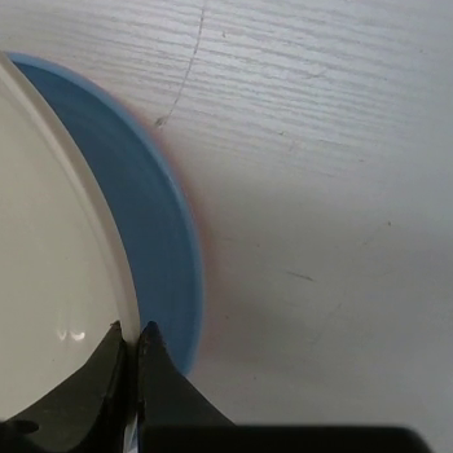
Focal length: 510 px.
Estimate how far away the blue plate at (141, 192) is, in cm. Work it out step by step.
Actual size ≈ 12.5 cm
Edges: (69, 70), (200, 334)
Size in the image = √((200 − 69)² + (334 − 70)²) = 295 px
Distance = focal length × actual size / size in the image = 510 × 12.5 / 295 = 21.6 cm
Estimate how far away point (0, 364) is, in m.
0.182
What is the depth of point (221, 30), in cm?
21.7
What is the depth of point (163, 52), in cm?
22.5
